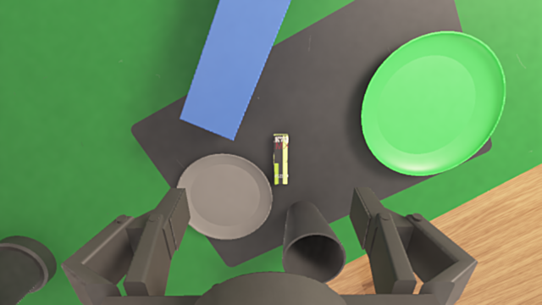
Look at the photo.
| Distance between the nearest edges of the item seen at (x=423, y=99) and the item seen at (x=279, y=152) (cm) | 9.2 |
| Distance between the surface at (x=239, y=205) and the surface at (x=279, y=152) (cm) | 9.8 |
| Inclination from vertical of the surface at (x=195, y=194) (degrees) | 90 |
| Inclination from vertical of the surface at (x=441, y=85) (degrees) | 90 |
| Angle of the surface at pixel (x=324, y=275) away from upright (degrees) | 7 |
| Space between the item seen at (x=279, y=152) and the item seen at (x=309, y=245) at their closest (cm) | 3.3 |
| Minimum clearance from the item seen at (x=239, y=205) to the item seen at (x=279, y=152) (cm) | 0.6 |
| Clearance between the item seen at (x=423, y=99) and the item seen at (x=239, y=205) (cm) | 13.6 |
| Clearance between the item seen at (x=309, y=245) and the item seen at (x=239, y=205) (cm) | 2.4 |
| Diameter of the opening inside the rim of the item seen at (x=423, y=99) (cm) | 17.1 |
